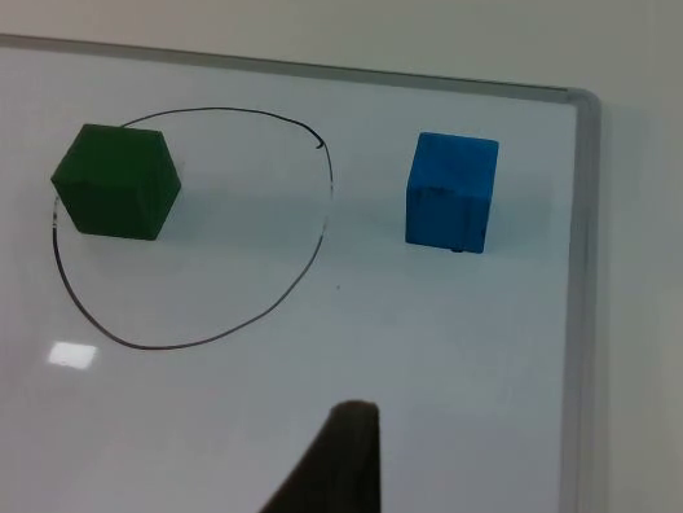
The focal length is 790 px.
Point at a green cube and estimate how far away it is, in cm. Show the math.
Pixel: (114, 179)
Edges: (52, 175), (180, 188)
Size in pixels = sqrt((180 - 52)^2 + (188 - 175)^2) = 129 px
Real size ≈ 7.8 cm
Depth = focal length * real size / size in pixels = 790 * 7.8 / 129 = 47.8 cm
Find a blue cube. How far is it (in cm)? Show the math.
Pixel: (452, 192)
Edges: (442, 247), (457, 137)
Size in pixels = sqrt((457 - 442)^2 + (247 - 137)^2) = 111 px
Real size ≈ 6.9 cm
Depth = focal length * real size / size in pixels = 790 * 6.9 / 111 = 49.1 cm
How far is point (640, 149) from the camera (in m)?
0.56
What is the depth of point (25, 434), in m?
0.41
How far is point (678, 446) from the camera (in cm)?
41.1
